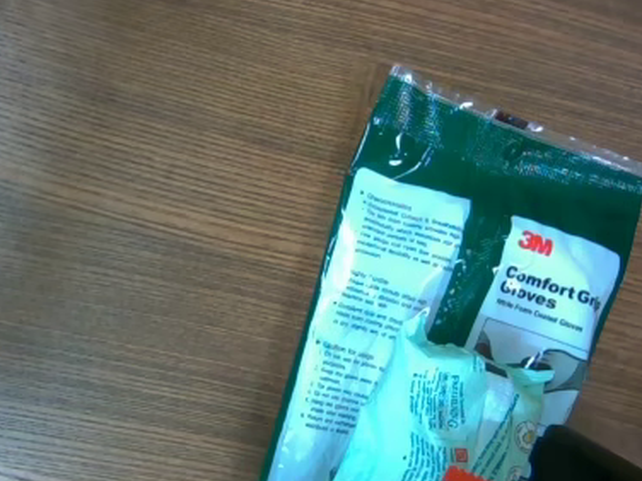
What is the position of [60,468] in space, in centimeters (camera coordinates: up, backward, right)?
(-10.2, -22.9, -11.6)

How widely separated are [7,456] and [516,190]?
0.26m

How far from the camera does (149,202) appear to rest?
0.24m

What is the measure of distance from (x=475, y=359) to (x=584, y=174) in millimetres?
108

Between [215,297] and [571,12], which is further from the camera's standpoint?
[571,12]

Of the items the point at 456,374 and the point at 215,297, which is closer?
the point at 456,374

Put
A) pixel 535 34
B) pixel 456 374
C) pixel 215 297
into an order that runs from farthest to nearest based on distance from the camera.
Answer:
pixel 535 34 → pixel 215 297 → pixel 456 374

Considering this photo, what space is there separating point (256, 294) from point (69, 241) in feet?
0.28

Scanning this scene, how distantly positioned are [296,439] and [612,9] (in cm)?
24.7

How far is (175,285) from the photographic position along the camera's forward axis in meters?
0.24

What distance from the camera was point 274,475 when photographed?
0.762 feet

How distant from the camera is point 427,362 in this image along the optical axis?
21.6 cm

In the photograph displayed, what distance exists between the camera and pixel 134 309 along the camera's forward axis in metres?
0.24

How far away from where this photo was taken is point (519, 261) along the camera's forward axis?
0.26 meters

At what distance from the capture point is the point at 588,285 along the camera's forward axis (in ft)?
0.87

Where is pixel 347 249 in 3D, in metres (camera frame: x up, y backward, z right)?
(-0.004, -0.243, 0.010)

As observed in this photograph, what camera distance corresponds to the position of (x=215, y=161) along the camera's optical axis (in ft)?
0.80

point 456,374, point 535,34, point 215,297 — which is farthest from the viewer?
point 535,34

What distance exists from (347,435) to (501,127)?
0.504ft

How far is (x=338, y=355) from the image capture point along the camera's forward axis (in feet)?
0.78

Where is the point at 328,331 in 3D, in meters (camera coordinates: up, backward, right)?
(-0.039, -0.239, 0.002)

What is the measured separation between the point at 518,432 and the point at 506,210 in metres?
0.09
